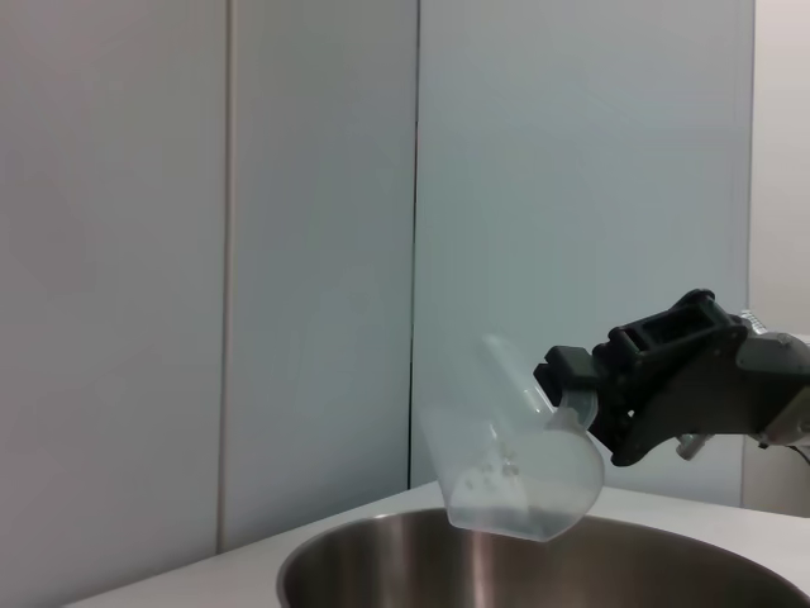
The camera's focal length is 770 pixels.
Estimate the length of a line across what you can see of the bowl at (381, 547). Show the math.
Physical span ≈ 20.1 cm
Edge pixels: (287, 557), (744, 557)
Span in the image = 744 − 287 = 457 px
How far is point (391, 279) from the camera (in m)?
0.917
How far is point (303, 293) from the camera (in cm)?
73.9
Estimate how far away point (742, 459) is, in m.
0.804
